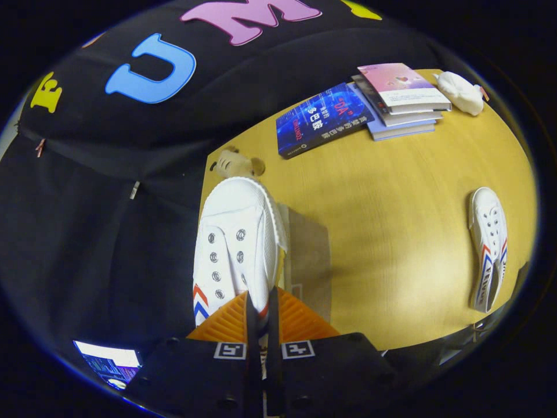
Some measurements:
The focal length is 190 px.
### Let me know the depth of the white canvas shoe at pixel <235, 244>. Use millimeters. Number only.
142

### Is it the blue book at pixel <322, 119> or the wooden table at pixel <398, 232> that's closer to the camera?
wooden table

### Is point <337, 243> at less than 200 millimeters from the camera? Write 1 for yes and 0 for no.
0

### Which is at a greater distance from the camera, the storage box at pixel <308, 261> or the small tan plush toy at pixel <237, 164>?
small tan plush toy

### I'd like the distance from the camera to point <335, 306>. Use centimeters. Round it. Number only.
32

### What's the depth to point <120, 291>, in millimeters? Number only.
602

